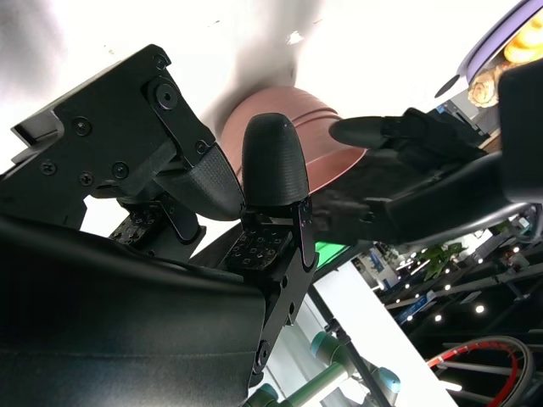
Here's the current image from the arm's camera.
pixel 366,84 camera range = 43.6 cm
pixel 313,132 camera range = 28.1 cm
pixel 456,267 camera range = 515.5 cm
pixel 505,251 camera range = 481.0 cm
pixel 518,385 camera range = 351.8 cm
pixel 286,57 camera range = 28.4 cm
